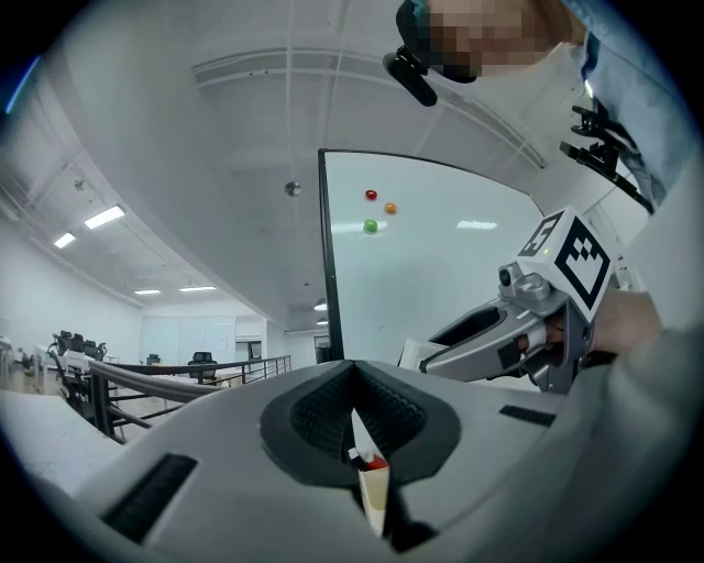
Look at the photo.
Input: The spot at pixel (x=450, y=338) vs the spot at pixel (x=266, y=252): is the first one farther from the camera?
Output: No.
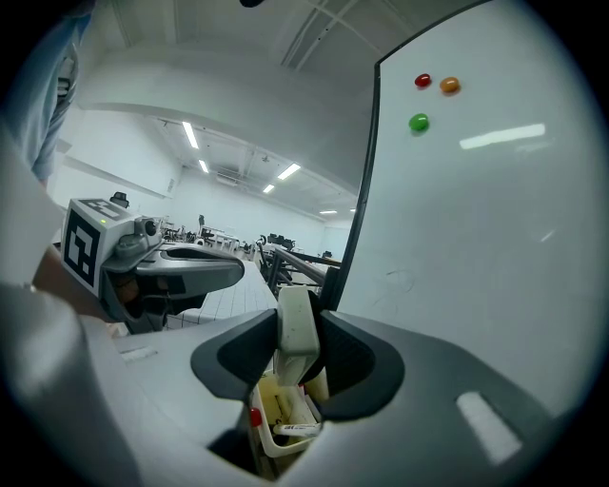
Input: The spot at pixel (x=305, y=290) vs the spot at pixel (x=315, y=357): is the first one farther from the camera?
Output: Yes.
